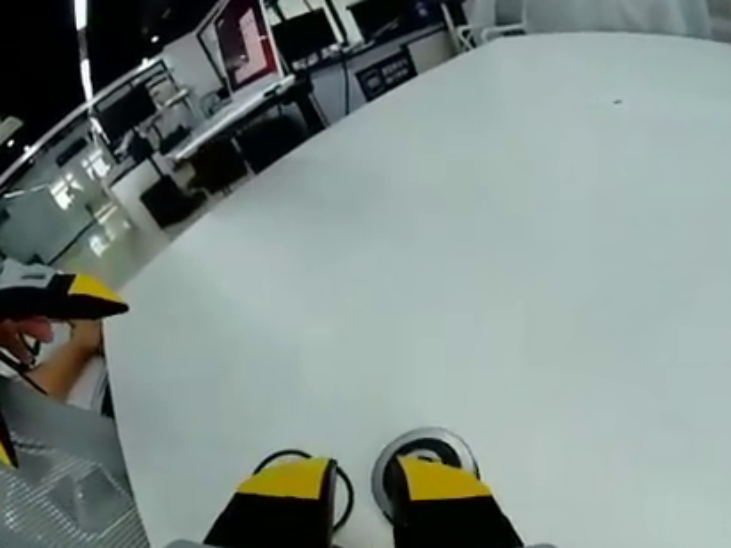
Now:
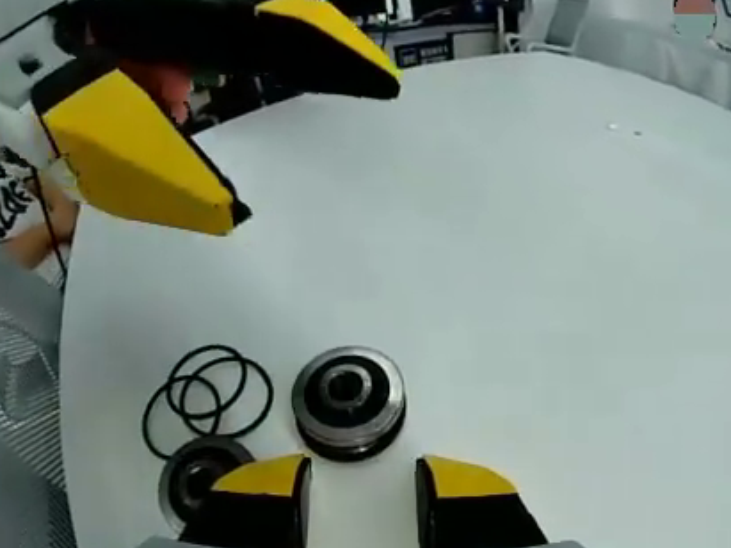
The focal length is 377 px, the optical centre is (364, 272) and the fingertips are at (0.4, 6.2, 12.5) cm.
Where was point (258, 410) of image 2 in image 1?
[344, 503]
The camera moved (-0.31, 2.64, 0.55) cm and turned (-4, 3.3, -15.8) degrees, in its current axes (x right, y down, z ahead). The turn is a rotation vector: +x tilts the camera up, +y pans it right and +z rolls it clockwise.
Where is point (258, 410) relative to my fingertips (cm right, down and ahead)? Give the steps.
In image 1: (344, 503)
Lens distortion: too large to triangulate
Depth: about 15.2 cm
Right of the camera: about -4.6 cm
Down from the camera: about 6.0 cm
Offset = (right, down, depth) - fingertips = (-4.6, 6.0, 15.2) - (0.4, 6.2, 12.5) = (-5.0, -0.2, 2.7) cm
Is that point where the fingertips would close? no
